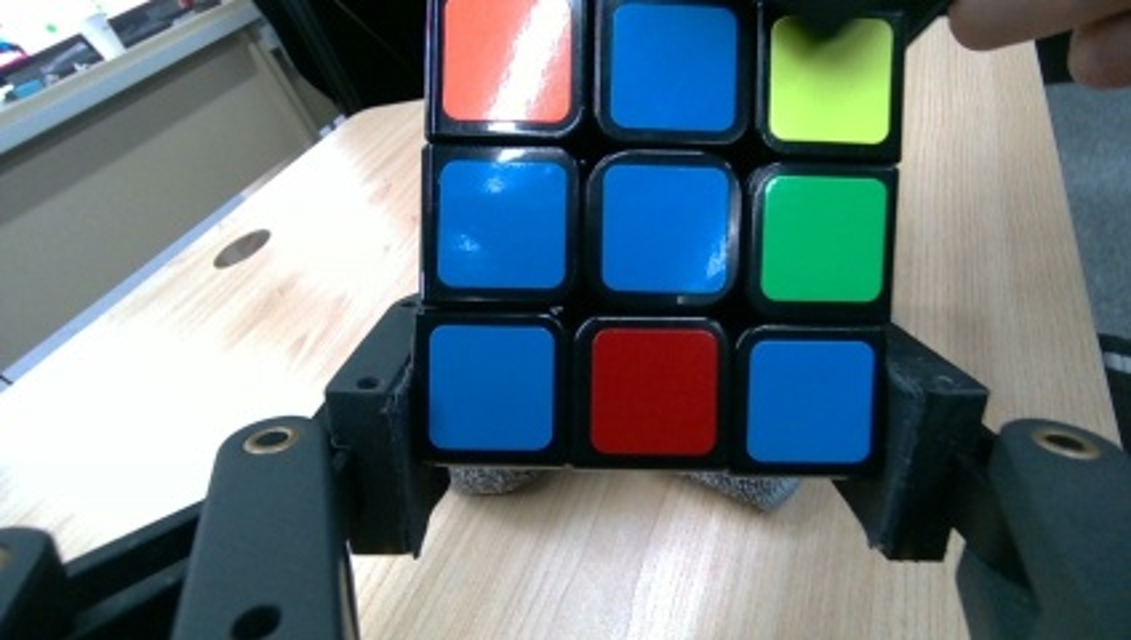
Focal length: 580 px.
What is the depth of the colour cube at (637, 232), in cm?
7.6
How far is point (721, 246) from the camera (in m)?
0.08
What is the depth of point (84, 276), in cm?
131.2
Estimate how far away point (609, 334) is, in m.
0.08
